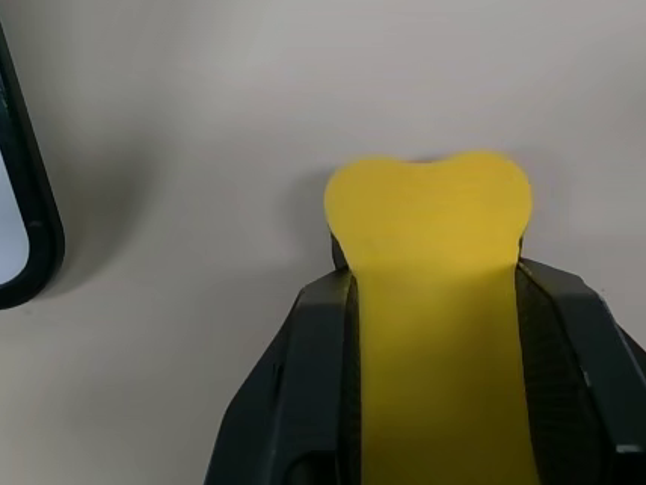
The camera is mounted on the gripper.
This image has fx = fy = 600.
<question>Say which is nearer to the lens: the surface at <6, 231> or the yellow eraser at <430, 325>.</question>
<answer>Going with the yellow eraser at <430, 325>.</answer>
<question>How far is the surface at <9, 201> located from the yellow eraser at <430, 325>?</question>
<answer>0.078 m</answer>
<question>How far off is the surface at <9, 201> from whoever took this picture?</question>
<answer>0.112 m from the camera.</answer>
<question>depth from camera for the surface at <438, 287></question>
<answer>0.091 m or so.</answer>
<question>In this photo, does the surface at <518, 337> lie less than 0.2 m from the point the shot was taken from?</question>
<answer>Yep.</answer>
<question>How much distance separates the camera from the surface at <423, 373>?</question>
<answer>I'd say 0.089 m.</answer>
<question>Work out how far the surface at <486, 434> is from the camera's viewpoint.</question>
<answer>About 0.085 m.</answer>
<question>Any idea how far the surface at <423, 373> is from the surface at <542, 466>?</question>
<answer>Roughly 0.021 m.</answer>
